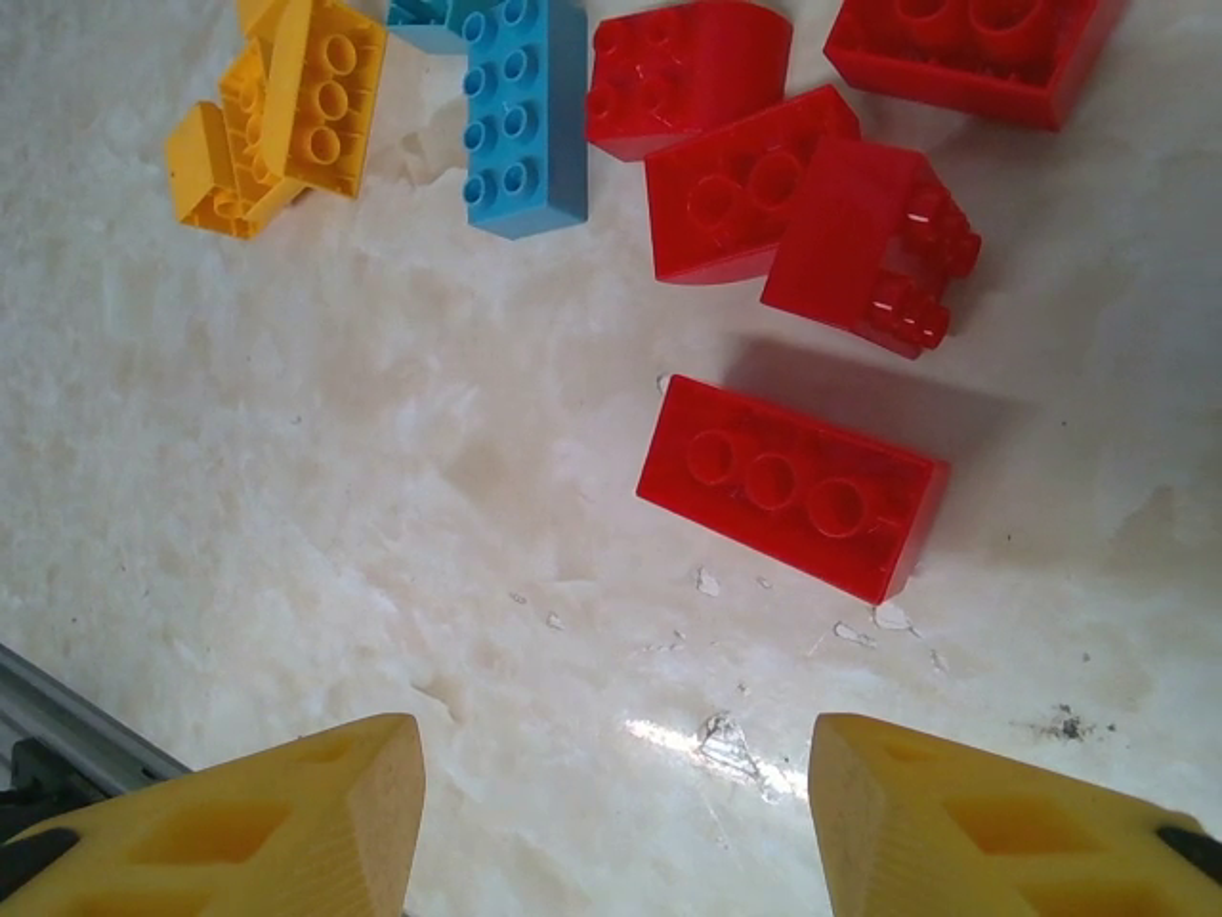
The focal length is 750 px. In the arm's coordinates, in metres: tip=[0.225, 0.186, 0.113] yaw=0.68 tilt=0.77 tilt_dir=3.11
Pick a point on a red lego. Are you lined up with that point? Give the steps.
Red lego: pixel (825, 497)
Spot straight below the gripper: (873, 623)
Error right in the picture: about -0.002 m
Error up in the picture: about 0.030 m
Picture right, in the arm's axes = (cos(yaw), sin(yaw)) = (cos(0.68), sin(0.68)) = (0.778, 0.629)
Picture up, in the arm's axes = (-sin(yaw), cos(yaw)) = (-0.629, 0.778)
Move = error right * picture right + error up * picture up = -0.002 * (0.778, 0.629) + 0.030 * (-0.629, 0.778) = (-0.020, 0.022) m
New position = tip + move = (0.225, 0.186) + (-0.020, 0.022) = (0.205, 0.208) m
Length of the move = sqrt((-0.020)^2 + 0.022^2) = 0.030 m
Lined up (within 0.02 m)? 0.030 >= 0.02, so no
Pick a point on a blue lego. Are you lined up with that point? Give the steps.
Blue lego: pixel (524, 85)
Spot straight below the gripper: (873, 623)
Error right in the picture: about -0.089 m
Error up in the picture: about 0.147 m
Picture right, in the arm's axes = (cos(yaw), sin(yaw)) = (cos(0.68), sin(0.68)) = (0.778, 0.629)
Picture up, in the arm's axes = (-sin(yaw), cos(yaw)) = (-0.629, 0.778)
Move = error right * picture right + error up * picture up = -0.089 * (0.778, 0.629) + 0.147 * (-0.629, 0.778) = (-0.162, 0.058) m
New position = tip + move = (0.225, 0.186) + (-0.162, 0.058) = (0.063, 0.244) m
Length of the move = sqrt((-0.162)^2 + 0.058^2) = 0.172 m
Lined up (within 0.02 m)? 0.172 >= 0.02, so no
